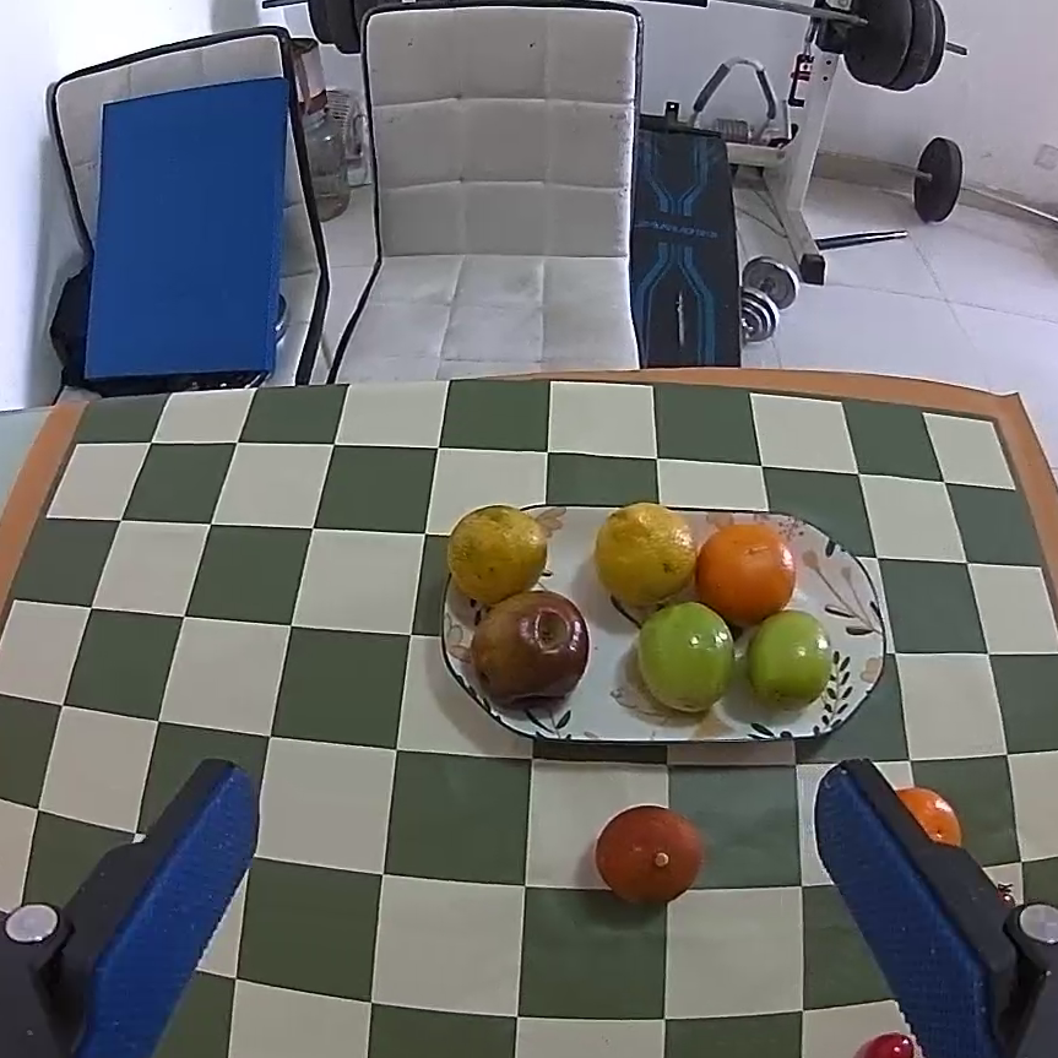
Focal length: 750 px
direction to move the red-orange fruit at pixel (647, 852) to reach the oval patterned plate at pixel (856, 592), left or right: right
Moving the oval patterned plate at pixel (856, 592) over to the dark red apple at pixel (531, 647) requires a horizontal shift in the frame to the left.
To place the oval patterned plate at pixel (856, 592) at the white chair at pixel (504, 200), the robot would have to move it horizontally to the left in the image.
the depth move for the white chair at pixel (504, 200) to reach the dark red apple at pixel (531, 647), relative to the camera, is closer
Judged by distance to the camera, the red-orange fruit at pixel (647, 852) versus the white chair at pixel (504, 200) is closer.
